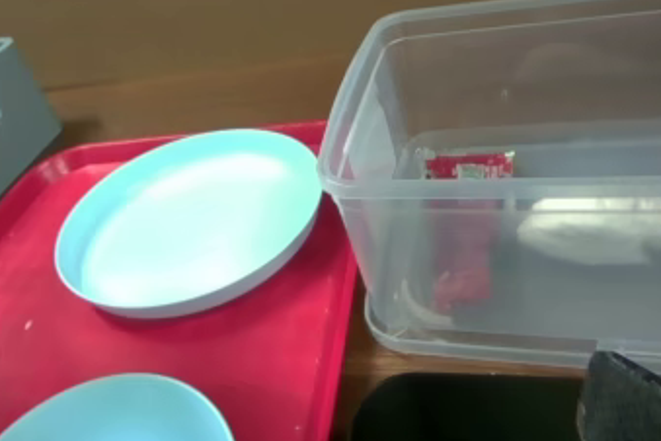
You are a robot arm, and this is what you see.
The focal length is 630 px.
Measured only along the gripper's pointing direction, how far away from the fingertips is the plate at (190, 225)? 29.7 centimeters
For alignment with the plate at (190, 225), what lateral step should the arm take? left 6.1 centimeters
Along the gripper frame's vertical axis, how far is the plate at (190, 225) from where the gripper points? down 15.5 centimeters
